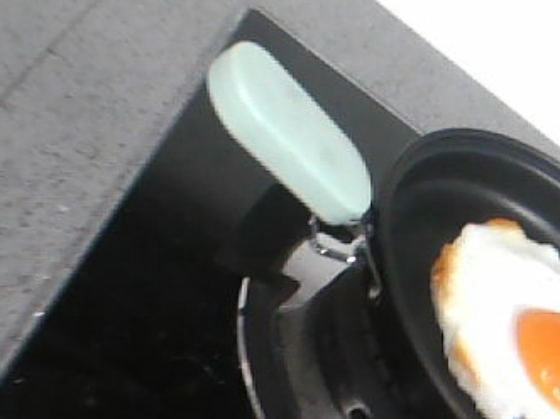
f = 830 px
Poking the pale green handle so it drifts away from the egg at pixel (x=527, y=340): right or left side, as the camera sees it?
right

If this image were projected onto a thin screen and watched from behind the screen, would the egg at pixel (x=527, y=340) appear to the right or left of the pale green handle?
left

After the wrist spins the camera 180 degrees about its viewing axis, where does the black frying pan at pixel (x=459, y=178) appear, right or left?
left

Treating the picture as a map oriented with north at the top, which is further south: the egg at pixel (x=527, y=340) or the pale green handle?
the egg

